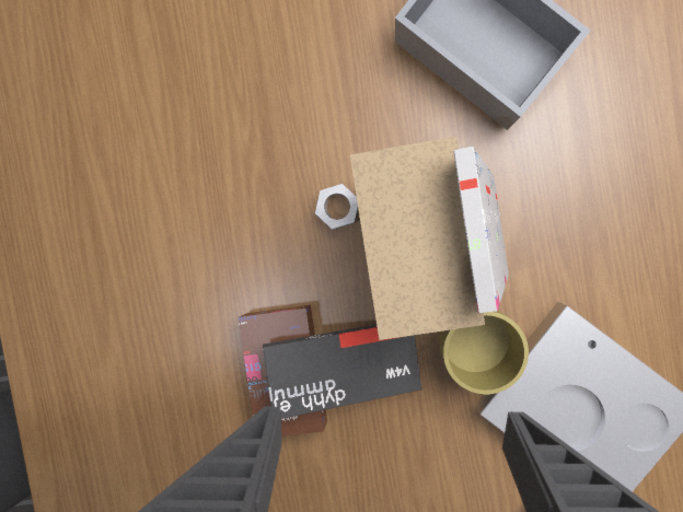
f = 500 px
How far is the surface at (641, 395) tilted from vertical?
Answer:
Around 90°
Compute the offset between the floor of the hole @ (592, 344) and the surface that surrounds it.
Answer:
Around 0.7 cm
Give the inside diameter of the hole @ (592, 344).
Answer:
Around 0.5 cm
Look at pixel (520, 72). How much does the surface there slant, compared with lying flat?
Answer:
Around 0°
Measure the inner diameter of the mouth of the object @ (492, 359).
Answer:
Around 4.3 cm
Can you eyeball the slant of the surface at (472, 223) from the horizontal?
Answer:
Around 15°
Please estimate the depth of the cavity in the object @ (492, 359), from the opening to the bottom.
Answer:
Around 3.8 cm
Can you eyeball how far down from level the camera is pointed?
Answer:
Around 83°
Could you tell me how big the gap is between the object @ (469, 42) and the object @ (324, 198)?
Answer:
Around 9.4 cm
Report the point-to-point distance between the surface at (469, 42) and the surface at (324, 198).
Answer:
Around 13.6 cm
